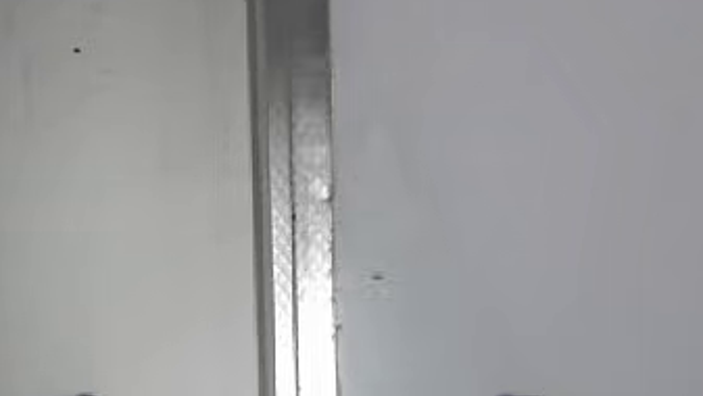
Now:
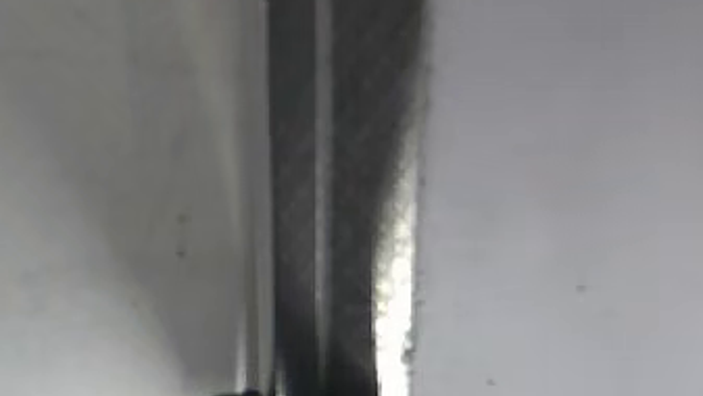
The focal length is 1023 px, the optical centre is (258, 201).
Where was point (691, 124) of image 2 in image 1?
[392, 98]
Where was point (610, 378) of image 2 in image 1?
[381, 217]
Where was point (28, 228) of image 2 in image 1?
[141, 140]
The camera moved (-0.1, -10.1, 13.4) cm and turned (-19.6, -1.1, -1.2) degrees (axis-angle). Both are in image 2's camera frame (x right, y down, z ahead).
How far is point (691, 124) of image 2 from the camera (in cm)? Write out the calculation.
Same point in image 1: (392, 98)
Lens distortion: small
Corrected for the turn = (392, 98) rotated by (19.6, 1.1, 1.2) degrees = (433, -281)
Parallax in y = -281 − 124 = -405 px
Pixels from centre = -281 − 201 = -482 px
Depth = (focal length × move down − pixels from centre × move ahead) / parallax = (1023 × (-10.1) − (-482) × 13.4) / (-405) = (-10332.3 − (-6458.8)) / (-405) = -3873.5 / (-405) = 9.6 cm
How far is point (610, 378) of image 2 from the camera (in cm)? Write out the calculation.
Same point in image 1: (381, 217)
Lens distortion: small
Corrected for the turn = (381, 217) rotated by (19.6, 1.1, 1.2) degrees = (412, -143)
Parallax in y = -143 − 378 = -521 px
Pixels from centre = -143 − 201 = -344 px
Depth = (focal length × move down − pixels from centre × move ahead) / parallax = (1023 × (-10.1) − (-344) × 13.4) / (-521) = (-10332.3 − (-4609.6)) / (-521) = -5722.7 / (-521) = 11.0 cm
